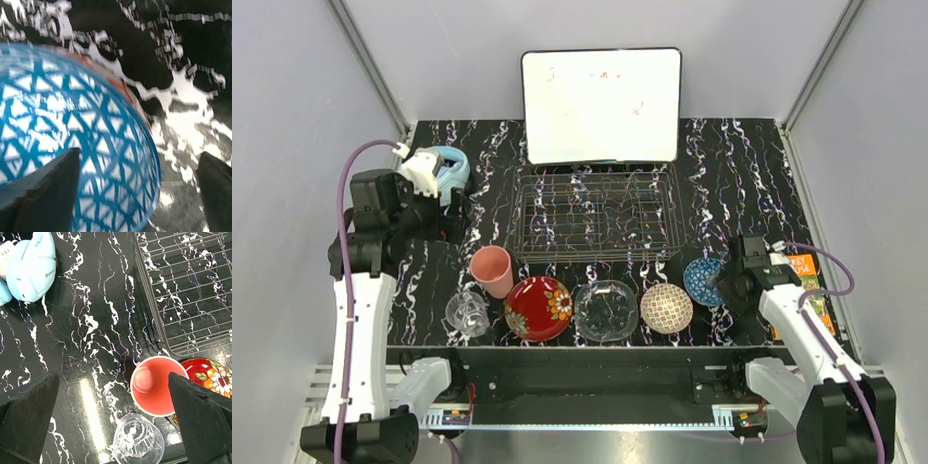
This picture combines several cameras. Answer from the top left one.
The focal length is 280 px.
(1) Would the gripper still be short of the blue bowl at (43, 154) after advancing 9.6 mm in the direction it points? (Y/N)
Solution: Y
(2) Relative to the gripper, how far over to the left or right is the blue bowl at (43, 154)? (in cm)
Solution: 6.2 cm left
